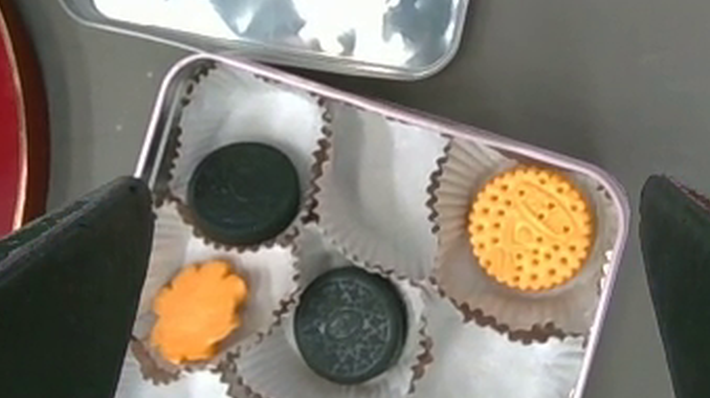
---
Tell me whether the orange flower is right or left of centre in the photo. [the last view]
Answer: left
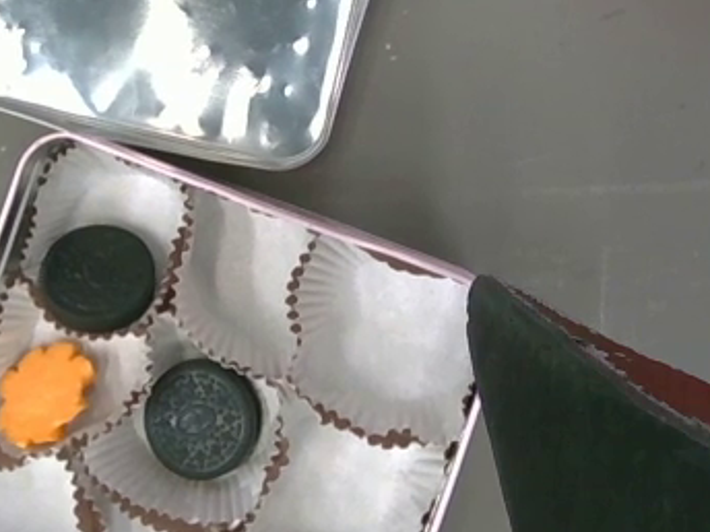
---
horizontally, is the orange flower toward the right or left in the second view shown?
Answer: left
